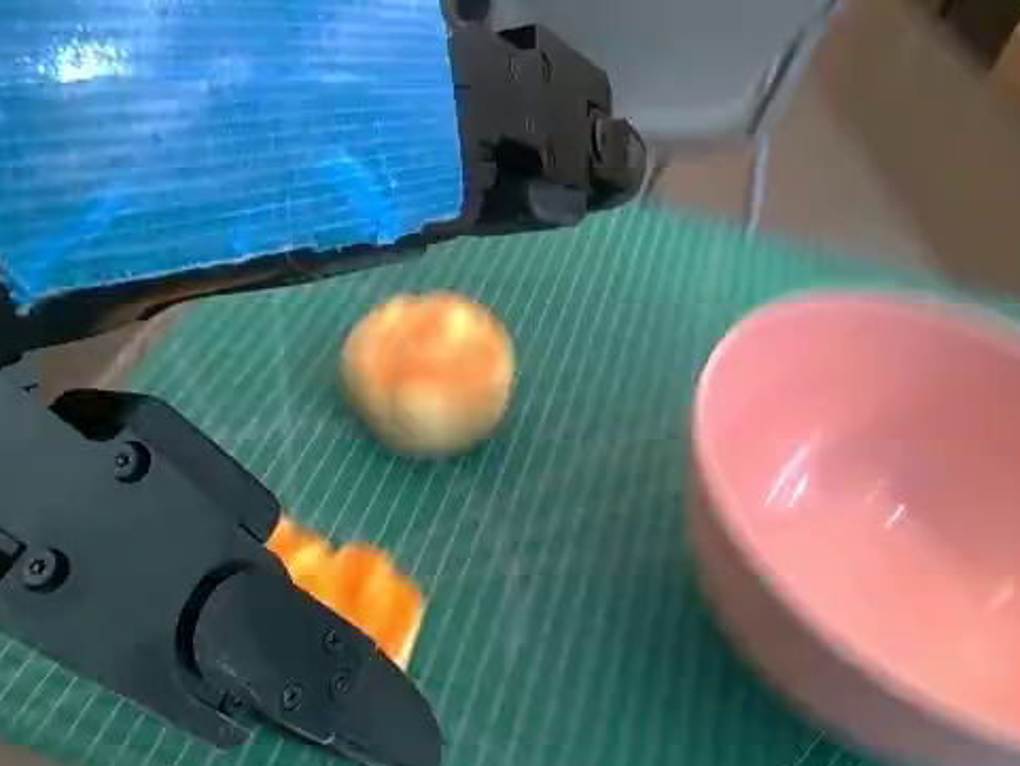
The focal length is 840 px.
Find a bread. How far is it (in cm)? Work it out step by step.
Location: (431, 355)
Opposite edges: (342, 375), (514, 375)
Span in the image = 514 - 342 = 172 px
Real span: about 7.8 cm
Depth = focal length * real span / span in the image = 840 * 7.8 / 172 = 38.1 cm
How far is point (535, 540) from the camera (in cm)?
35.6
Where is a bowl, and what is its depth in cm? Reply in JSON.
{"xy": [921, 489], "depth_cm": 37.7}
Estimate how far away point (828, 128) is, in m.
2.104
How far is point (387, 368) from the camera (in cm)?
36.5
